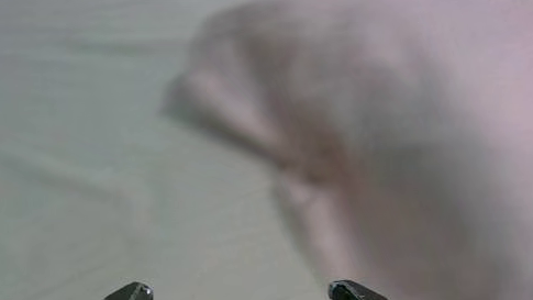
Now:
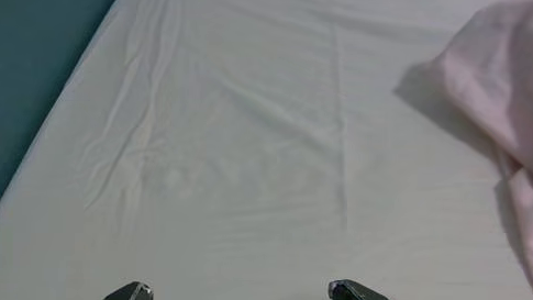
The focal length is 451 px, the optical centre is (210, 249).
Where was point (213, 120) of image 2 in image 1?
out of view
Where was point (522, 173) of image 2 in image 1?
[289, 169]
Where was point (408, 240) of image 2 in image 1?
[204, 273]
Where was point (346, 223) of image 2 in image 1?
[141, 274]
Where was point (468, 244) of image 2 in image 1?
[260, 259]
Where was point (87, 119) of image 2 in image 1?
out of view
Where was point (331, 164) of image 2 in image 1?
[114, 211]
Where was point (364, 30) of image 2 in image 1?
[121, 51]
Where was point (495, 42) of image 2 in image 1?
[225, 48]
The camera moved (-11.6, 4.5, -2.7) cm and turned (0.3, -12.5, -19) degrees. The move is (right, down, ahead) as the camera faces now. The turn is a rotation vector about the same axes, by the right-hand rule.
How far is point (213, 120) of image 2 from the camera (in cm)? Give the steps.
Same point in image 1: out of view, so can't triangulate
Depth by eye ≈ 57.4 cm
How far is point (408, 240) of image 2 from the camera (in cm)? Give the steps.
Same point in image 1: (204, 273)
Lens distortion: small
With the camera's turn undone = (204, 273) rotated by (-0.3, 12.5, 19) degrees = (294, 289)
Shift in x = 294 - 408 = -114 px
Pixels from centre = 294 - 210 = 84 px
Depth = (focal length * move right - pixels from centre * move ahead) / shift = (451 * (-11.6) - 84 * (-2.7)) / (-114) = (-5231.6 - (-226.8)) / (-114) = -5004.8 / (-114) = 43.9 cm
